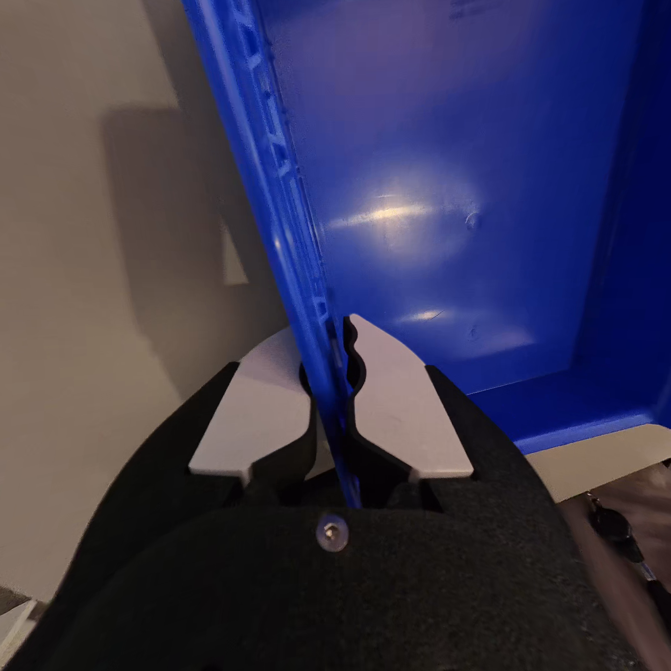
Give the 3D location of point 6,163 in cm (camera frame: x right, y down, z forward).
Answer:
(-15.1, -7.9, 12.9)

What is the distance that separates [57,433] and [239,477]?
0.723ft

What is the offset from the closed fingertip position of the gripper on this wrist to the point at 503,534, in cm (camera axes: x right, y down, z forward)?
(3.3, 4.5, -9.1)

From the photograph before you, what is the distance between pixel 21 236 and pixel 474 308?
0.858ft

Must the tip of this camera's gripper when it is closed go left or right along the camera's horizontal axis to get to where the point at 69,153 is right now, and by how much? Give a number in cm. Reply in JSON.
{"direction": "left", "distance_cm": 12.2}

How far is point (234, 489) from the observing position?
6.0cm

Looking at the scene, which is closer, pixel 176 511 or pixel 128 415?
pixel 176 511

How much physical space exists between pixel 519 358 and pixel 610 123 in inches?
5.83

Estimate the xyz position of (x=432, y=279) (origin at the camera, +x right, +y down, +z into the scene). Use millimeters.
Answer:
(63, -36, 182)

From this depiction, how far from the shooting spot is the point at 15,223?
0.457 feet

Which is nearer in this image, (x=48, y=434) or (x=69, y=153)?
(x=69, y=153)

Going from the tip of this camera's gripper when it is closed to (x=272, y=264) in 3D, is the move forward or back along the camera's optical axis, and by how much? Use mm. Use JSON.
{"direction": "back", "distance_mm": 68}

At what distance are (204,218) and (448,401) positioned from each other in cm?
14.7

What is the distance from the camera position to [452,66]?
138 millimetres

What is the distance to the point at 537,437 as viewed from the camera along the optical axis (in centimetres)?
18.7

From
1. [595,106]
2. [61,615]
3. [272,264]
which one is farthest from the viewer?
[595,106]

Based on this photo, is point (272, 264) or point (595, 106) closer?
point (272, 264)

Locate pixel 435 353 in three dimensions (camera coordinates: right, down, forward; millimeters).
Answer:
(73, 13, 205)

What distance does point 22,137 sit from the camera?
0.413ft

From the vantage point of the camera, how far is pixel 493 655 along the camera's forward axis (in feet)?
0.12

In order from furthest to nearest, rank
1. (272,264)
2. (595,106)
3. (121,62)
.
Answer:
(595,106), (121,62), (272,264)

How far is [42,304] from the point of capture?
0.516 ft

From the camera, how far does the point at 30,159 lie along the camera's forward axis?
0.425 ft

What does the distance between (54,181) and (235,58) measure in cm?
13.3

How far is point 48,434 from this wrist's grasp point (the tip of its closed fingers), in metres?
0.22

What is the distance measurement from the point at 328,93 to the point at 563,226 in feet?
0.53

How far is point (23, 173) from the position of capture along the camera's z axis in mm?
131
